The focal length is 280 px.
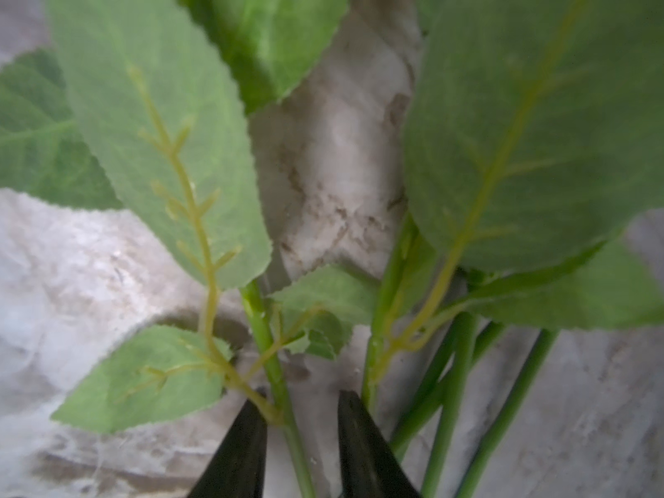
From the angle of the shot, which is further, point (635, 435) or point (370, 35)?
point (635, 435)

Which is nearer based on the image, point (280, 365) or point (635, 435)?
point (280, 365)

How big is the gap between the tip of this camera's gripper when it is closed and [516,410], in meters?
0.092

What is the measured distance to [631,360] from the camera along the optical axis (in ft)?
0.464

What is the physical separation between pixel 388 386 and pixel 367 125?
0.281 feet

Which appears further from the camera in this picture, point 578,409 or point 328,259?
point 578,409

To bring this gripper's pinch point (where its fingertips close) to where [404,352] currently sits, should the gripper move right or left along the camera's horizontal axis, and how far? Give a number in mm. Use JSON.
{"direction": "right", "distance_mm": 35}

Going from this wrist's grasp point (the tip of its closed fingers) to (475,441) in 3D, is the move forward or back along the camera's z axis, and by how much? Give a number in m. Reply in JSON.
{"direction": "forward", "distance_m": 0.034}

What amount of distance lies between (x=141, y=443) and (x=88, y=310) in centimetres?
4.6

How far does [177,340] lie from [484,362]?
113 mm

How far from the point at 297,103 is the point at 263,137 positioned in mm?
12

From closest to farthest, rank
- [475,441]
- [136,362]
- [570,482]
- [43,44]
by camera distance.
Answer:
[43,44]
[136,362]
[475,441]
[570,482]

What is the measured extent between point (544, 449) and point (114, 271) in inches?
7.61

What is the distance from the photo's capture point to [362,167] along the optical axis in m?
0.082

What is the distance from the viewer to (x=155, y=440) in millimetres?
87

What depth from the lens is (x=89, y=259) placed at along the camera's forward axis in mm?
68

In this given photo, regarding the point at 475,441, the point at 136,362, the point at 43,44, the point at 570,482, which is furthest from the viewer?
the point at 570,482

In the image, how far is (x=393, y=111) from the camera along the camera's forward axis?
0.080m

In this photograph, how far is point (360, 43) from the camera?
7.3cm

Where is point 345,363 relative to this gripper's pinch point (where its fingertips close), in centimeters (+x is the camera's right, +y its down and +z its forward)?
(1.3, -1.3, 0.4)

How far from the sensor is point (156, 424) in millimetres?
85

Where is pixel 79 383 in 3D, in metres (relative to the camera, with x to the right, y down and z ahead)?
(-0.075, 0.037, 0.075)

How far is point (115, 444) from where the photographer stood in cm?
8.3

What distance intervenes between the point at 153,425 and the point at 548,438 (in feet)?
0.559

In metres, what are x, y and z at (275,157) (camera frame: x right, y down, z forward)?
(-0.016, -0.023, 0.075)

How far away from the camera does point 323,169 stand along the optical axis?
0.079 meters

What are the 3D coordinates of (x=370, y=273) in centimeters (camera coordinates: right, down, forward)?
(1.2, 0.7, 9.2)
